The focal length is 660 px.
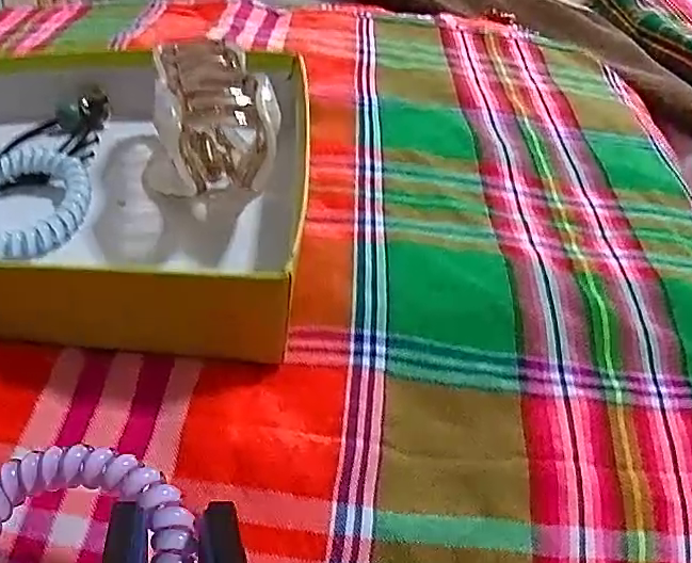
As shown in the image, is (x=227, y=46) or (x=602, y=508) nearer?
(x=602, y=508)

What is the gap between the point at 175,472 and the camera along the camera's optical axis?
154 millimetres

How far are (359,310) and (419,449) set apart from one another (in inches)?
1.98

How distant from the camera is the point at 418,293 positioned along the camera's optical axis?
0.211m

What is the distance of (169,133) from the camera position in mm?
195

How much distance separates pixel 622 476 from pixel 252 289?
0.117 metres

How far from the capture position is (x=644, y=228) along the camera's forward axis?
260 millimetres

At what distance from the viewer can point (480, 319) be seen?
207 mm

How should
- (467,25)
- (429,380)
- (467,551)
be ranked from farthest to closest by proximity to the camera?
(467,25), (429,380), (467,551)

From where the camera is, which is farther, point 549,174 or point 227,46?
point 549,174

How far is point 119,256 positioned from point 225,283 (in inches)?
2.53

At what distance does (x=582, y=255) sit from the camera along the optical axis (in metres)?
0.241

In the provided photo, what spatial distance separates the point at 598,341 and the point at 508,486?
6.8 centimetres

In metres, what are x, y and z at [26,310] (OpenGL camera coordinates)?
(-0.088, -0.007, -0.166)

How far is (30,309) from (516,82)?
293 mm

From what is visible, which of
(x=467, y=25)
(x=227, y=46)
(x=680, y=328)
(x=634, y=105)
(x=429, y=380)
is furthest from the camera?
(x=467, y=25)

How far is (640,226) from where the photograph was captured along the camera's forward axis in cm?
26.1

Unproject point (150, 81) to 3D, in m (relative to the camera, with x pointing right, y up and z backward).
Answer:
(-0.082, 0.091, -0.273)

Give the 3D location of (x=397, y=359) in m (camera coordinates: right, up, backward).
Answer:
(0.015, -0.022, -0.191)

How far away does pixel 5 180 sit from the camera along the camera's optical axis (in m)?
0.227

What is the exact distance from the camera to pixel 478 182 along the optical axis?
10.60 inches

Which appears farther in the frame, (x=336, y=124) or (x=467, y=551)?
(x=336, y=124)

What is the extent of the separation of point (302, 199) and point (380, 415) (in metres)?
0.064
